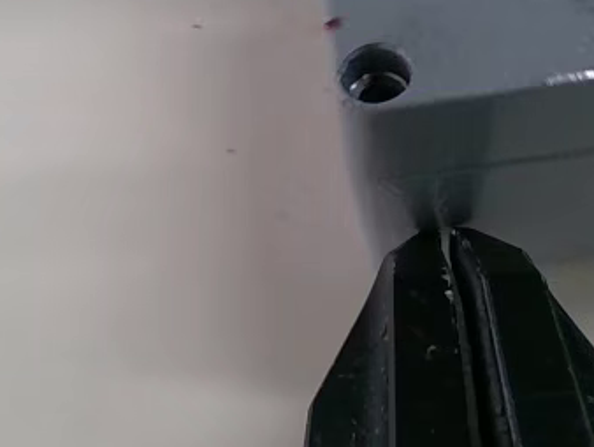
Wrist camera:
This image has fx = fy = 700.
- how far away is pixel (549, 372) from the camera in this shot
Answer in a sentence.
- The estimated depth of pixel (549, 372) from the camera is 0.064 metres.
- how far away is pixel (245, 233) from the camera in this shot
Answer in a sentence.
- The estimated depth of pixel (245, 233) from the camera is 0.131 metres.
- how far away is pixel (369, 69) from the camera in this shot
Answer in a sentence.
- The estimated depth of pixel (369, 69) from the camera is 0.075 metres.
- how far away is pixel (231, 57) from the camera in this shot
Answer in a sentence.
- The estimated depth of pixel (231, 57) from the camera is 0.149 metres.
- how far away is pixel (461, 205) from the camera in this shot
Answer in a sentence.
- The estimated depth of pixel (461, 205) from the camera is 0.088 metres.
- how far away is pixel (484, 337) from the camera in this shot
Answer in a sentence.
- The estimated depth of pixel (484, 337) from the camera is 0.072 metres.
